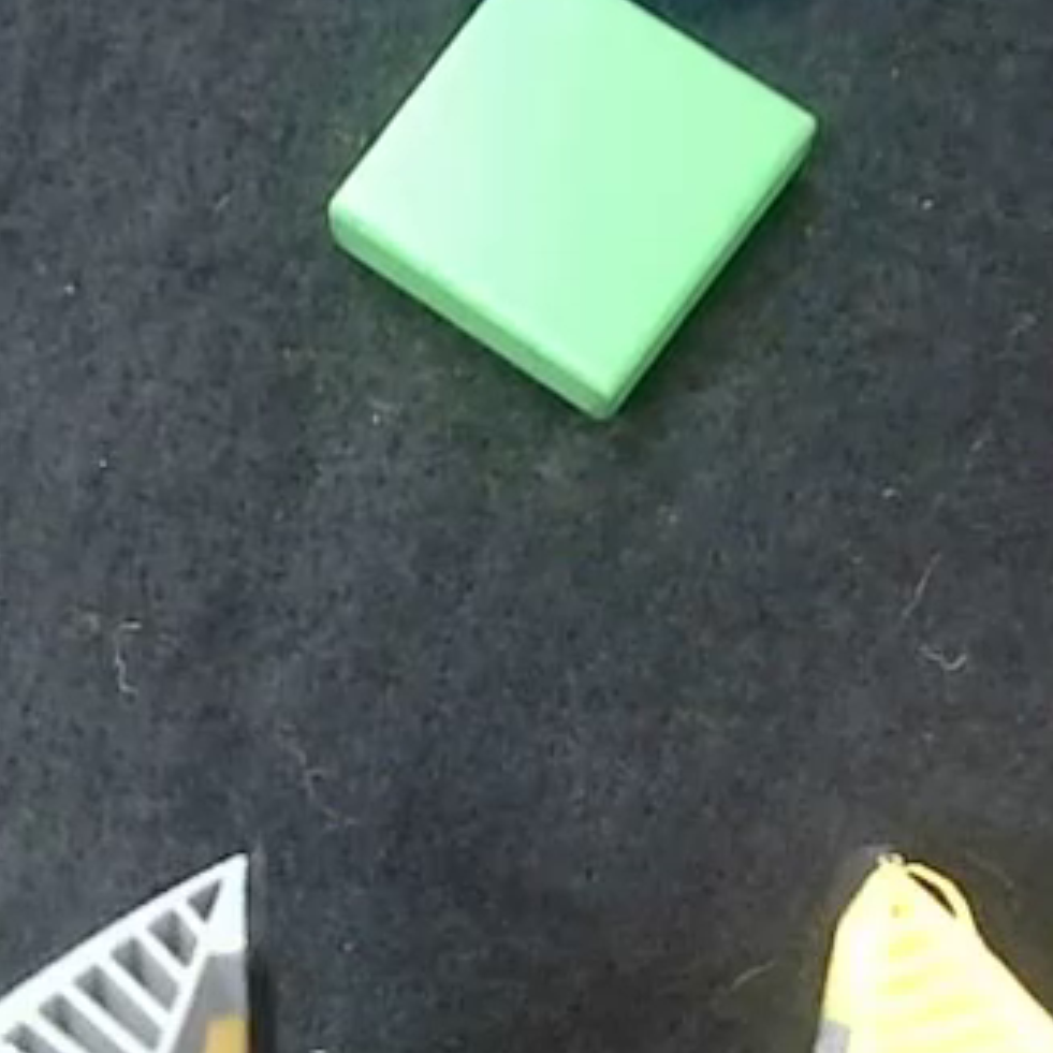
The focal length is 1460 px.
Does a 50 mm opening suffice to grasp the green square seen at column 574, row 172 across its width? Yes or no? yes
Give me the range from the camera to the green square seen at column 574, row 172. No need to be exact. ~15 cm
